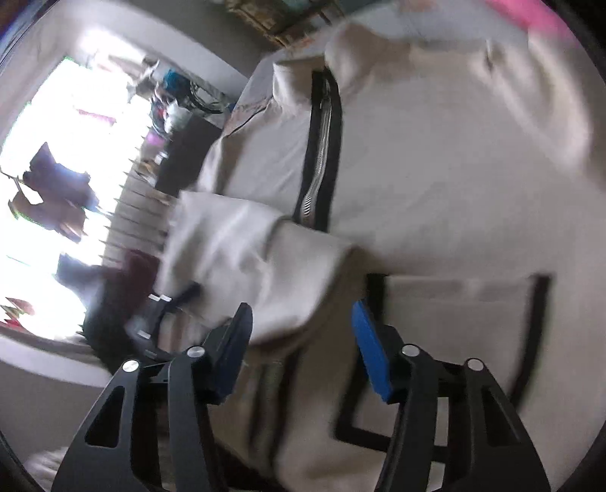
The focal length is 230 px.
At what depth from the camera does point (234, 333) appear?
0.088 m

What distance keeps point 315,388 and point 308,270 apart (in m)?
0.081

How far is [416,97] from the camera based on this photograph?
149 millimetres

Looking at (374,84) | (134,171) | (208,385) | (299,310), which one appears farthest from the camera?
(134,171)

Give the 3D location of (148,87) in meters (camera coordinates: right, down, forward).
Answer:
(-1.756, -1.899, 1.760)

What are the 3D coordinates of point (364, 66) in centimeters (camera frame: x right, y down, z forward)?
(7.2, -20.6, 19.1)

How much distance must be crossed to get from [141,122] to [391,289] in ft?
9.818

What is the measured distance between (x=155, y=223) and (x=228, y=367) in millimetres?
2678

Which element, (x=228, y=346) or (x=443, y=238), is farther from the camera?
(x=443, y=238)

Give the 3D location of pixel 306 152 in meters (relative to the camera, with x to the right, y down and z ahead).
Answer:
(0.006, -0.096, 0.210)

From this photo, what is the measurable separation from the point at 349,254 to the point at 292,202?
80 mm

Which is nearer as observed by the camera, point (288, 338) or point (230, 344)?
point (230, 344)

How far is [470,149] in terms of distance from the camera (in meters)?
0.113

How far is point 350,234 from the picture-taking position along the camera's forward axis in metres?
0.155

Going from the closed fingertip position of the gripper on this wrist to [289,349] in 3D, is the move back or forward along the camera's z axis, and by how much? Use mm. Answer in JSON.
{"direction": "forward", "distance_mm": 25}

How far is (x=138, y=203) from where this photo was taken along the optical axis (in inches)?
80.50

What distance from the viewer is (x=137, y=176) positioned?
1.991 m

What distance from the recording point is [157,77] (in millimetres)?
1574

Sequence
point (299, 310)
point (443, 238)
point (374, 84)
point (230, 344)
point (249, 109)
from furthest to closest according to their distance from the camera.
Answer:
point (249, 109), point (374, 84), point (299, 310), point (443, 238), point (230, 344)

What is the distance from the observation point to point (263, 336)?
0.152m

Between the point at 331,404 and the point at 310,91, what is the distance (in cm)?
32.0

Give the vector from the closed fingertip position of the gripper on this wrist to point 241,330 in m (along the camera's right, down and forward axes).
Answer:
(-0.026, -0.003, -0.036)

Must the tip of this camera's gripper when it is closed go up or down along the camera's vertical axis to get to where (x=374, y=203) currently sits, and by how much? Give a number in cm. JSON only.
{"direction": "up", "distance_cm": 6.9}

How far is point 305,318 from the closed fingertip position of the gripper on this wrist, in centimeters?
1.4

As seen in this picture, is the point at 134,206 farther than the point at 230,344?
Yes

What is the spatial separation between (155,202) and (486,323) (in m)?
2.754

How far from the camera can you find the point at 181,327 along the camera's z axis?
0.270m
